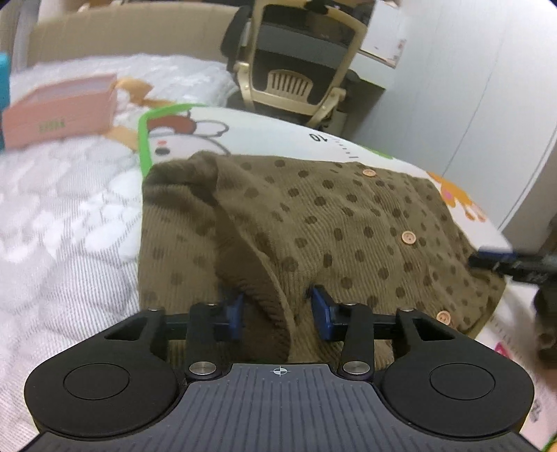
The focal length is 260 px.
1. In terms of distance to the camera, which is greater: the white quilted bed near column 62, row 222 or the surface at column 423, row 51? If it isn't there, say 'absent'.
The surface at column 423, row 51 is more distant.
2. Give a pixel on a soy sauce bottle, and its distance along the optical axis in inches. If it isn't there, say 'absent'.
absent
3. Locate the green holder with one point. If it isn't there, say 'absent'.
absent
4. Between the surface at column 87, row 244 and the surface at column 434, row 313, how far is it? [inches]
Just about 10.4 in.
5. What depth does the camera see the surface at column 103, row 91 at? [inches]
It's roughly 10.3 in from the lens.
